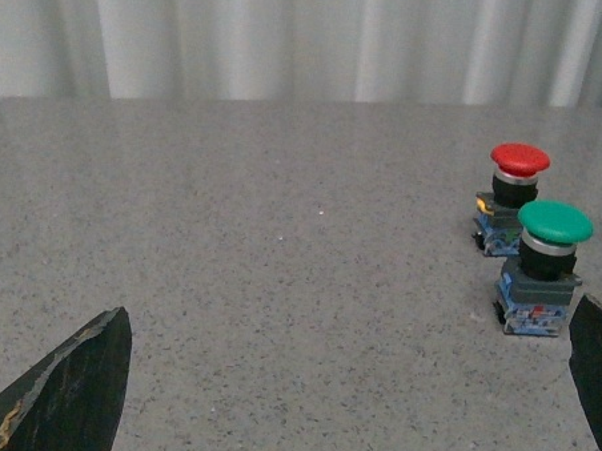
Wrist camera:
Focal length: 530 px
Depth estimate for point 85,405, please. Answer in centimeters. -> 8.1cm
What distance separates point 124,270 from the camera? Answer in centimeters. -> 36.5cm
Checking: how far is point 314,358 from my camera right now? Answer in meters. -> 0.299m
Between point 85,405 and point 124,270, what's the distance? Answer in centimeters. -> 29.8cm
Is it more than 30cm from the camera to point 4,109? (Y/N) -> Y
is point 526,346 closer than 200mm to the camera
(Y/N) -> N
